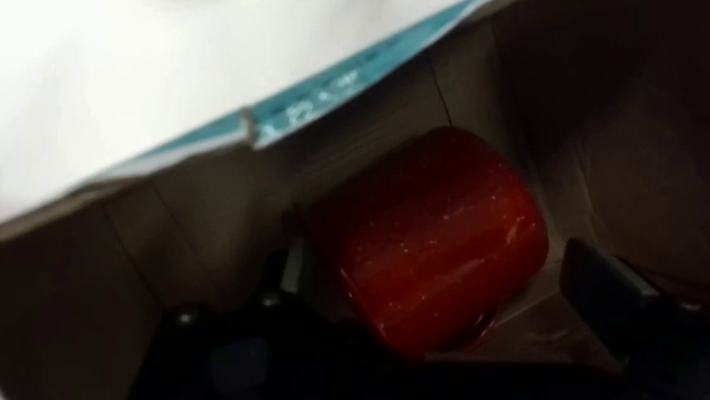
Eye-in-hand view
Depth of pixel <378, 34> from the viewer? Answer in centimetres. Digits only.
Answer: 25.3
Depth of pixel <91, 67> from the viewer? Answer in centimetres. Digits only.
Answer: 23.4
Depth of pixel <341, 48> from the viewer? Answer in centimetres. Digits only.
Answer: 25.2
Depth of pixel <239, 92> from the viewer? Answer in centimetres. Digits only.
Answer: 24.8
